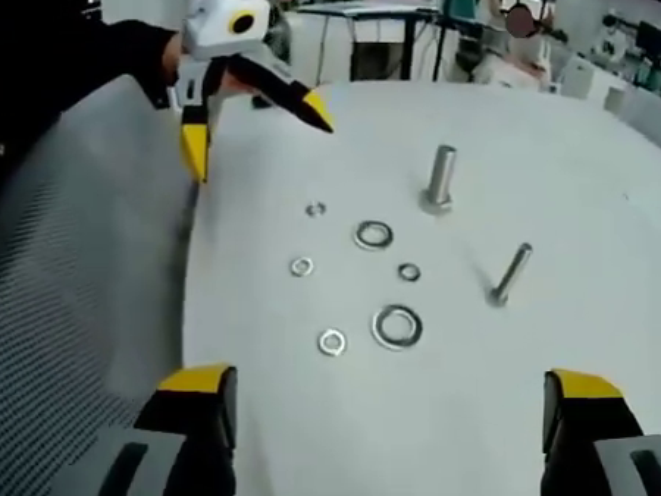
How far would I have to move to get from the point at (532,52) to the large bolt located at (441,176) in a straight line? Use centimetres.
Around 191.3 cm, point to point.
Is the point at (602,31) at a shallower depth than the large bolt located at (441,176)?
no
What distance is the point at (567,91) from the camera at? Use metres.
2.078 m or so.
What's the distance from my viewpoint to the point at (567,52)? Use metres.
I'd estimate 1.918 m.
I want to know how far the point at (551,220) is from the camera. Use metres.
Close to 0.281 m.
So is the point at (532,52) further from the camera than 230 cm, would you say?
no
